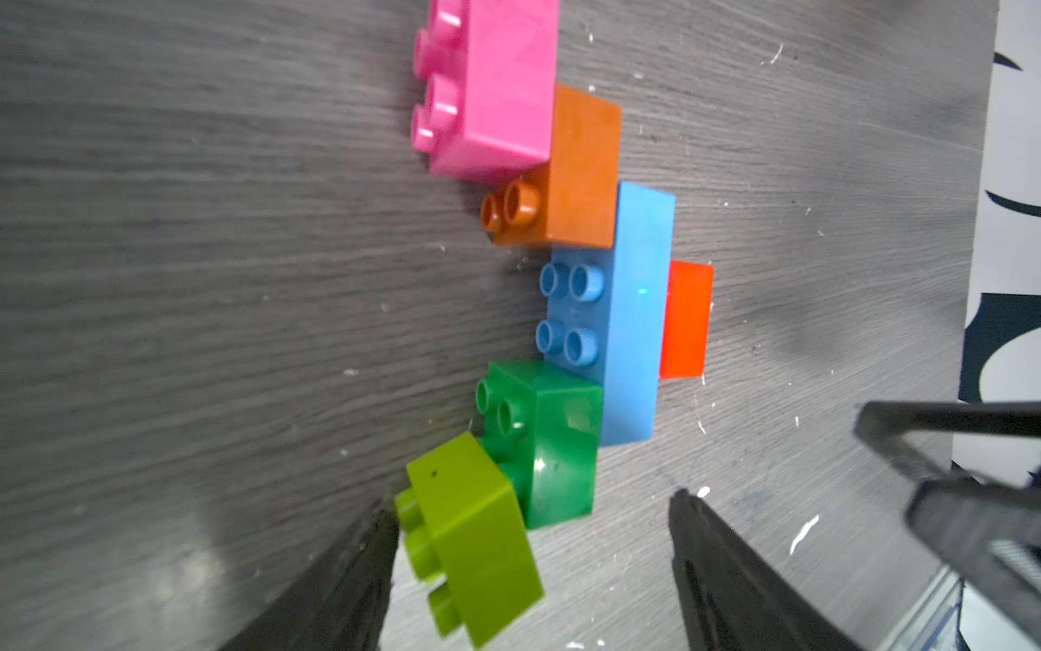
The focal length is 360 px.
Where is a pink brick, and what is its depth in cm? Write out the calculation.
Location: (486, 46)
Edges: (426, 88), (553, 93)
Apparent size = sqrt((553 - 426)^2 + (93 - 88)^2) = 127 px
Actual size ≈ 2.5 cm
Depth = focal length * actual size / apparent size = 360 * 2.5 / 127 = 7.1 cm
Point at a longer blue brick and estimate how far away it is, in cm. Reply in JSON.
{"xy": [605, 288], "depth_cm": 8.8}
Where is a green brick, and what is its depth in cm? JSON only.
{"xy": [540, 405], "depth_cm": 8.1}
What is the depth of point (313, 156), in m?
0.08
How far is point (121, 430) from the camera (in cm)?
7.1
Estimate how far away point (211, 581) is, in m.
0.08
